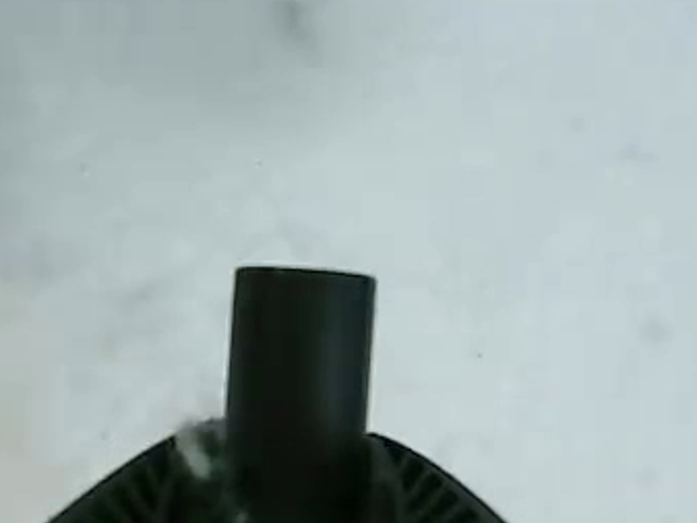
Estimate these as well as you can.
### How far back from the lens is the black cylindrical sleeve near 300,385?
Depth: 11.8 centimeters.

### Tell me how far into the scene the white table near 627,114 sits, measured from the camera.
The white table near 627,114 sits about 19.9 centimeters away.

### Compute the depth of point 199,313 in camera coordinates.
Roughly 18.3 centimeters.

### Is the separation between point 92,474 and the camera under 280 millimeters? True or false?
True.

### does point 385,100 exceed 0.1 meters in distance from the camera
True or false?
True.

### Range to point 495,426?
Roughly 19.9 centimeters.

